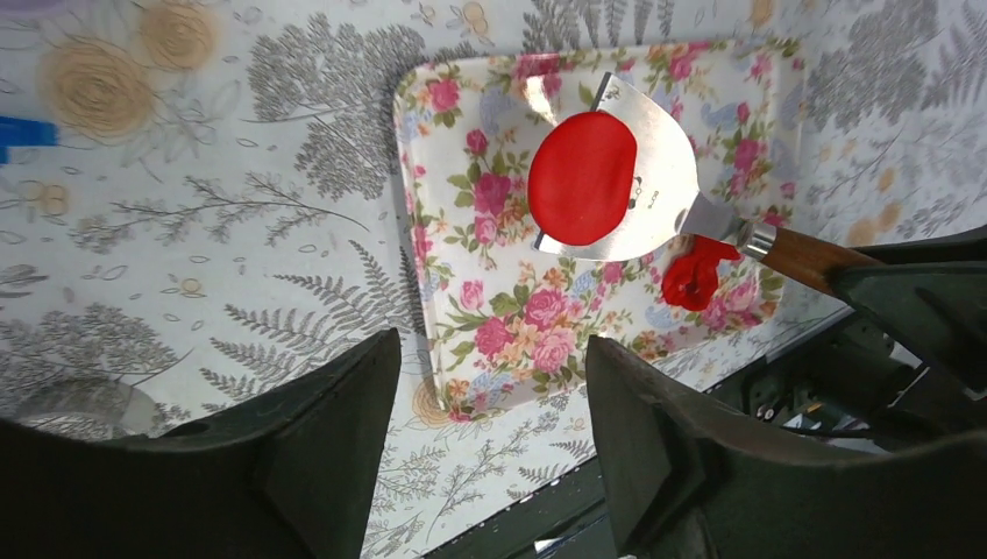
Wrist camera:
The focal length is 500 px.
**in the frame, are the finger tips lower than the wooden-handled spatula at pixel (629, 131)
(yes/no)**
Yes.

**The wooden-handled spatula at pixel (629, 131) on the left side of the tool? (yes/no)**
No.

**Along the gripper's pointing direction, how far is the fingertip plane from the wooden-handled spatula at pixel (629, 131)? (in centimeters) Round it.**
13

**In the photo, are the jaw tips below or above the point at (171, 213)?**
Below.

